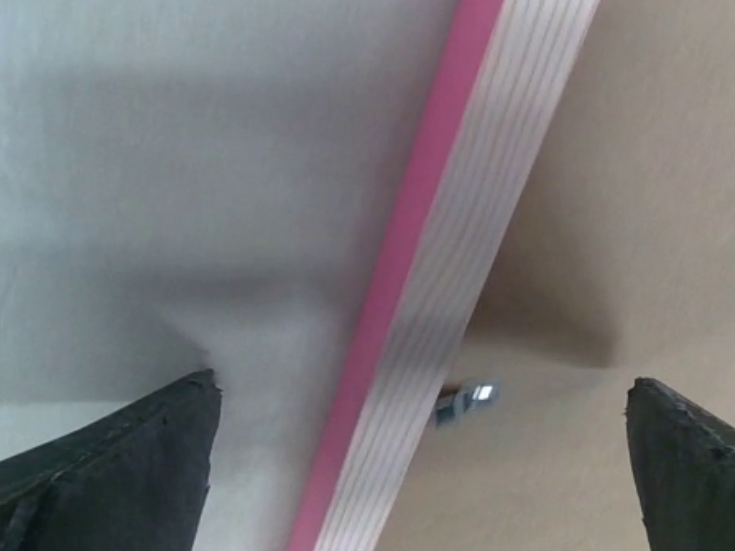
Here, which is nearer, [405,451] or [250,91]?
[250,91]

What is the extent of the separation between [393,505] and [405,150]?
0.091 metres

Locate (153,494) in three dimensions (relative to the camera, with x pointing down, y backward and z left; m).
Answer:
(0.035, -0.119, 0.034)

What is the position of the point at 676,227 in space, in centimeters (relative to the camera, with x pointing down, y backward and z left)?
(-1.0, -13.6, -6.2)

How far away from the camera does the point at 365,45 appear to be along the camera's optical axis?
0.117 meters

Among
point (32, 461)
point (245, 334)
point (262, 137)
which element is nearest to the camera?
point (32, 461)

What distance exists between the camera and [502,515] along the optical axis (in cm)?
18.1

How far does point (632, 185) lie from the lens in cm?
12.9

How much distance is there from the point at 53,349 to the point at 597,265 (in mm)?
108

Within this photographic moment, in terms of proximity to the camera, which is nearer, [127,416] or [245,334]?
[127,416]

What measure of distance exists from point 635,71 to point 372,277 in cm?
6.3

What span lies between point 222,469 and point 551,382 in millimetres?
79

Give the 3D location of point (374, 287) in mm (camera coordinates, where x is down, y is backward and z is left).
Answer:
(2, -144, -2)

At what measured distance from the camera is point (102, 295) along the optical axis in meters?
0.139

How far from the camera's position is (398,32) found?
117 millimetres

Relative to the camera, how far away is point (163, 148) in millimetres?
124

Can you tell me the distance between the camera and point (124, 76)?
4.57 inches

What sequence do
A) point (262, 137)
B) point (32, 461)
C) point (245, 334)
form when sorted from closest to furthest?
point (32, 461) < point (262, 137) < point (245, 334)

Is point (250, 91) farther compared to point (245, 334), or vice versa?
point (245, 334)

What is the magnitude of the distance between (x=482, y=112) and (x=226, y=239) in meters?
0.054

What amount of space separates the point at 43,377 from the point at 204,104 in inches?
2.64

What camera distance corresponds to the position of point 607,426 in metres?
0.167

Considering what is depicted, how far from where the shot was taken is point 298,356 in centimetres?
15.4
